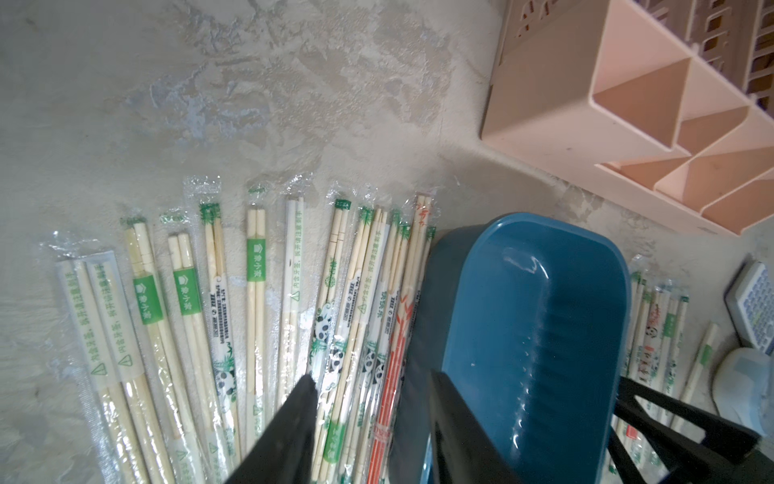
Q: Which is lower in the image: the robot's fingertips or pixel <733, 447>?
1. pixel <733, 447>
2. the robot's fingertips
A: 1.
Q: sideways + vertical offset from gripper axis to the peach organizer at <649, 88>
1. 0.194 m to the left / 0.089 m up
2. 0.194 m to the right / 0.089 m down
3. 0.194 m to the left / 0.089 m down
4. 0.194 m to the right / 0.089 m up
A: 4.
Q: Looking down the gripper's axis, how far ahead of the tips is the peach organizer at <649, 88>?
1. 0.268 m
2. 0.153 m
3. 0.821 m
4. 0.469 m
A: 2.
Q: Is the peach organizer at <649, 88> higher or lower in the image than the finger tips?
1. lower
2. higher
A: 2.
